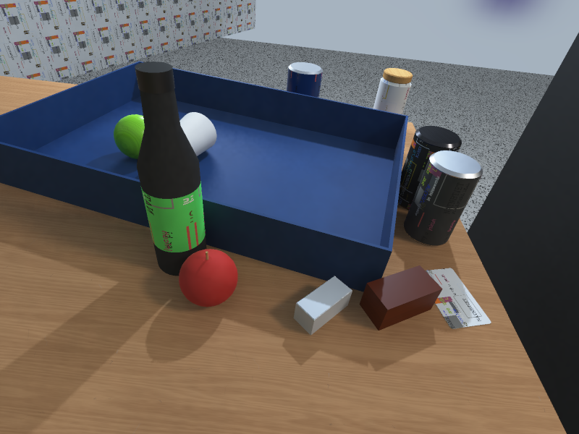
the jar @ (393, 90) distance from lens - 0.725 m.
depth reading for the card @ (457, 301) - 0.422 m.
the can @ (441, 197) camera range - 0.442 m.
